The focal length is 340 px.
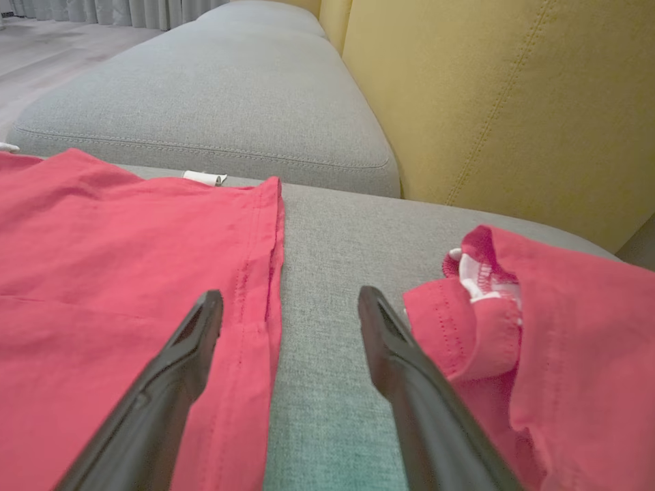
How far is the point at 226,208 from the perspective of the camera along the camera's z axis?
0.745ft

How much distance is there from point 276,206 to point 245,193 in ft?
0.105

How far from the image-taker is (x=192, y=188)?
0.795 ft

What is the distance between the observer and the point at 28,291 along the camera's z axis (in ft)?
0.432

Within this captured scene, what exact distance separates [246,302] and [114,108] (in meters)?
0.413

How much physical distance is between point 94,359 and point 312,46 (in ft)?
3.555

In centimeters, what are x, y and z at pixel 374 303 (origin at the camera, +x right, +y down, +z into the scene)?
(1.3, 1.7, 9.9)

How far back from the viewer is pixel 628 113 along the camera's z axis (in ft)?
1.263

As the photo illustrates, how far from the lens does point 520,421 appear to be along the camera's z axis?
4.56 inches

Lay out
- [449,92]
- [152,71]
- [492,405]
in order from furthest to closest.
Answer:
[152,71]
[449,92]
[492,405]

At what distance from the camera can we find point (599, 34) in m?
0.340

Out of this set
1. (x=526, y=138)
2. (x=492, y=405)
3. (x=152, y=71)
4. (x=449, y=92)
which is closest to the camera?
(x=492, y=405)

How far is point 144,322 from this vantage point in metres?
0.129

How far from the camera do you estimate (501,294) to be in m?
0.136

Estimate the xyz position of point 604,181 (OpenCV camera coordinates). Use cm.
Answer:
(32.3, -7.5, 43.3)

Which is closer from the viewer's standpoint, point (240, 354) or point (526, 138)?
point (240, 354)

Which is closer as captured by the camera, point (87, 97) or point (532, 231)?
point (532, 231)

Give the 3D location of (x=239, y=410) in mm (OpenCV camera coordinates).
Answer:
(-31, 58, 111)

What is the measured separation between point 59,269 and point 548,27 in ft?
1.446

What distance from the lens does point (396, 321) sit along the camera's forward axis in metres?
0.093

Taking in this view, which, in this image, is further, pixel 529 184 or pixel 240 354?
pixel 529 184

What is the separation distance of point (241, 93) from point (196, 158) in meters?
0.162

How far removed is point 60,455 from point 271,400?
0.233ft
